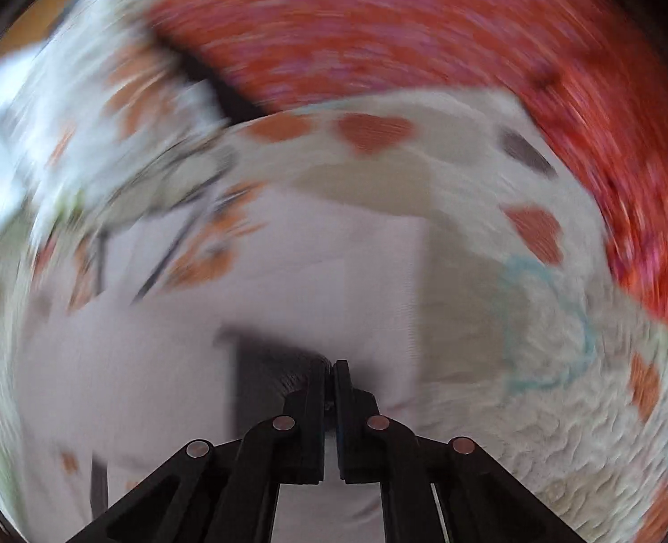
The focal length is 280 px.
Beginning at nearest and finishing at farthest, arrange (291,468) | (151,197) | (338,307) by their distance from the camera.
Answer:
(291,468)
(338,307)
(151,197)

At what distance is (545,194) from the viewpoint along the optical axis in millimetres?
195

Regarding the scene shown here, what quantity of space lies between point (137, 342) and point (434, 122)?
35.7 centimetres

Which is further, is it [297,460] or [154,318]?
[154,318]

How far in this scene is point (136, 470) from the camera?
0.388ft

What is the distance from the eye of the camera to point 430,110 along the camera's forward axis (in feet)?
0.908

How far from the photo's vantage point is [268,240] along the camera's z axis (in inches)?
7.43

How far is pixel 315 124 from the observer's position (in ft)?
0.922

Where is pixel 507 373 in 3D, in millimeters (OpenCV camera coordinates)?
(102, 57, 129)

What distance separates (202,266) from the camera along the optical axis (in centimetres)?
18.5

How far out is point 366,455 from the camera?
6.7cm

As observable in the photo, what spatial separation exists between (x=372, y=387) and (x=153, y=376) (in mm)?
155

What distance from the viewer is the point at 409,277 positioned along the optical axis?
0.550ft

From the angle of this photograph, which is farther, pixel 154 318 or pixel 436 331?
pixel 154 318

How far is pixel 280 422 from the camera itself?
0.077 m

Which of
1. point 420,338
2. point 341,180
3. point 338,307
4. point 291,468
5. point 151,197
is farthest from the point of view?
point 151,197

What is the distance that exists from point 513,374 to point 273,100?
0.438 m

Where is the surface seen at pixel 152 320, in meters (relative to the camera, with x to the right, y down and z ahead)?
(-0.144, 0.036, 0.182)

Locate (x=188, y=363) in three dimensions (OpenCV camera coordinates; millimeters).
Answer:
(-98, 60, 160)

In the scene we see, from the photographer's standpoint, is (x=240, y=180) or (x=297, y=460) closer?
(x=297, y=460)

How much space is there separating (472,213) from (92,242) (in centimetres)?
40.9

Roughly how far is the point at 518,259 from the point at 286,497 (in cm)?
20.8

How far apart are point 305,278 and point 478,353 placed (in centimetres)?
11.7
